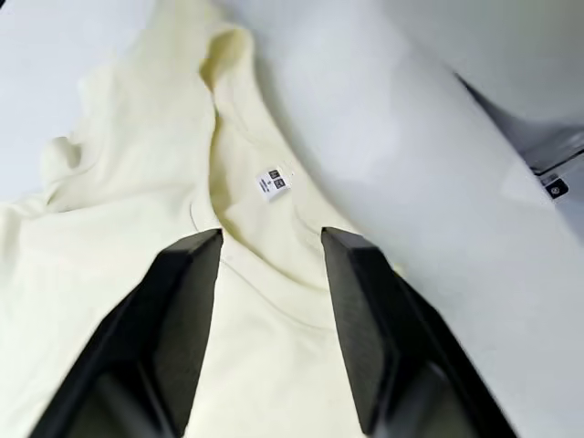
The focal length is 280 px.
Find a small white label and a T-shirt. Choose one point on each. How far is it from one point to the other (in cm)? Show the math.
Small white label: at (272, 184), depth ≈ 15.9 cm
T-shirt: at (162, 160), depth ≈ 21.2 cm
Difference in the image plane ≈ 9.2 cm
Depth difference = 21.2 - 15.9 = 5.3 cm
Distance = √(difference in the image plane² + depth difference²) = √(9.2² + 5.3²) = 10.6 cm
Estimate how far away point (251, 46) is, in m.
0.184
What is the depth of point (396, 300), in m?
0.060
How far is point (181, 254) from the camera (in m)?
0.073
